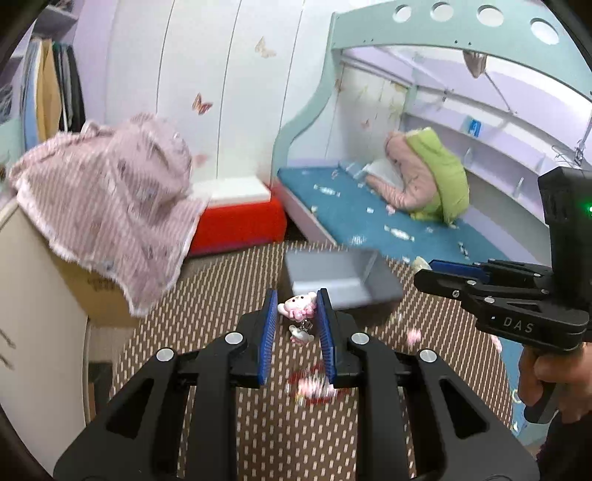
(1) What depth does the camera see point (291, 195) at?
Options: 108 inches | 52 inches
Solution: 52 inches
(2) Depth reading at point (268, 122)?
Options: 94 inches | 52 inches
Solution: 52 inches
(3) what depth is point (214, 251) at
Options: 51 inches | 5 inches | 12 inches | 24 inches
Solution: 51 inches
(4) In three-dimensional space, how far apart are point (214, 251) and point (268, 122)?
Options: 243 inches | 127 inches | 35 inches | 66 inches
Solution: 35 inches
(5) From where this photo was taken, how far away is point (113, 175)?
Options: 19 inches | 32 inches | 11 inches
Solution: 19 inches
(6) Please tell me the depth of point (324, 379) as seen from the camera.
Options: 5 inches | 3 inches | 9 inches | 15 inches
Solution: 9 inches
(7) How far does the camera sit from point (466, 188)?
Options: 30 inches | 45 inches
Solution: 45 inches
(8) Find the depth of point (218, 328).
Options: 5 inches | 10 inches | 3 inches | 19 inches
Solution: 10 inches
